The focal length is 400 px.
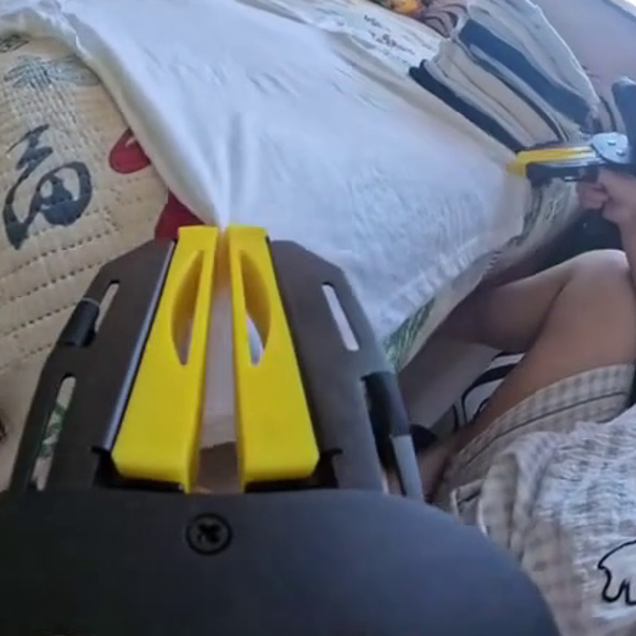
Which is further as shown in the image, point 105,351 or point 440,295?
point 440,295

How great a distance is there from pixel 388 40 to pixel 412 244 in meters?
0.820

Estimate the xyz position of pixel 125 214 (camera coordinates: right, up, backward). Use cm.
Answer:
(-10.6, 5.5, -20.0)

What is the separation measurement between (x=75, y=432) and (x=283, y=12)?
86.7 cm

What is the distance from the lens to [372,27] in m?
0.908

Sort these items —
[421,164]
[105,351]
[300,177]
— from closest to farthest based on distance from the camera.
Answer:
[105,351] → [300,177] → [421,164]

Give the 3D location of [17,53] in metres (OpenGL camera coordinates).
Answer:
(-0.292, 0.252, -0.259)

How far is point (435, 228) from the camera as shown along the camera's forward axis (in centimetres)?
39.6

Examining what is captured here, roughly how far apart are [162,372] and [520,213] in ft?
2.178

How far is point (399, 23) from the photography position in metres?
1.178

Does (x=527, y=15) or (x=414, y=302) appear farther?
(x=527, y=15)

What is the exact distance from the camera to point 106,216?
0.641 feet

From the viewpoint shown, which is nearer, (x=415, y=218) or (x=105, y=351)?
(x=105, y=351)

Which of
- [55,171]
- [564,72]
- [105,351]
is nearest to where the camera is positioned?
[105,351]

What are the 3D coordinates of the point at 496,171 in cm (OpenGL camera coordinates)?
(27.4, 20.0, -55.3)

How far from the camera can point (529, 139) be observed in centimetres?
62.1

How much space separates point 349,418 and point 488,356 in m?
1.034

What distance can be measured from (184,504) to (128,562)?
1.2cm

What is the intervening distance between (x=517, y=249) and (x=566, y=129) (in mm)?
243

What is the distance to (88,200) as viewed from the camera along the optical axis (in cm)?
19.6

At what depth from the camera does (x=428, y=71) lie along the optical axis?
0.694 m

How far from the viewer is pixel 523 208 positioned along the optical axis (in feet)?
2.036

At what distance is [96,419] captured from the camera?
6.6cm
